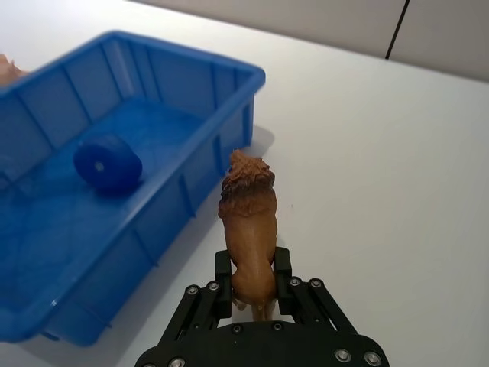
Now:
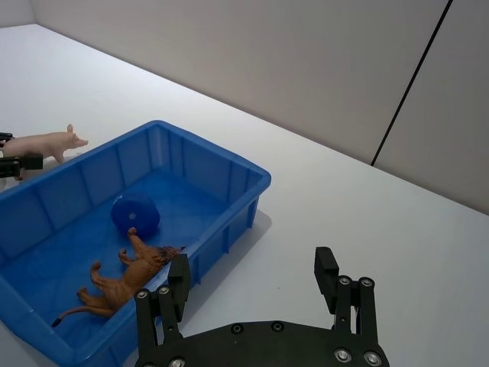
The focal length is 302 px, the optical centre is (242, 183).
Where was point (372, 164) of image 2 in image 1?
[387, 57]
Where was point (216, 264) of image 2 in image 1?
[213, 193]
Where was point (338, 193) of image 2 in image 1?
[349, 94]
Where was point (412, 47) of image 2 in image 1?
out of view
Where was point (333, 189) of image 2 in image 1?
[343, 91]
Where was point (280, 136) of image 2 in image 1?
[271, 43]
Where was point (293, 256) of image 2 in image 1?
[306, 170]
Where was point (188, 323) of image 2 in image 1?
[187, 264]
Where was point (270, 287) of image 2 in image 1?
[283, 208]
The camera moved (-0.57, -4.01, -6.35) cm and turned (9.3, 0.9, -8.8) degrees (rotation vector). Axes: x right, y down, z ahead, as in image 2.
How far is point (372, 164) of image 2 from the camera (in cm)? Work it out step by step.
In image 1: (387, 57)
Lens distortion: small
Without the rotation = (387, 57) rotated by (-9.3, -0.9, 8.8) degrees = (388, 133)
Parallax in y = 133 - 164 = -31 px
Pixels from centre = 133 - 183 = -50 px
Depth = (focal length * move down - pixels from centre * move ahead) / parallax = (302 * (-4.01) - (-50) * (-6.35)) / (-31) = (-1211.02 - 317.5) / (-31) = -1528.52 / (-31) = 49.3 cm
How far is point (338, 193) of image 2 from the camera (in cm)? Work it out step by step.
In image 1: (349, 94)
Lens distortion: small
Without the rotation = (349, 94) rotated by (-9.3, -0.9, 8.8) degrees = (349, 162)
Parallax in y = 162 - 193 = -31 px
Pixels from centre = 162 - 183 = -21 px
Depth = (focal length * move down - pixels from centre * move ahead) / parallax = (302 * (-4.01) - (-21) * (-6.35)) / (-31) = (-1211.02 - 133.35) / (-31) = -1344.37 / (-31) = 43.4 cm
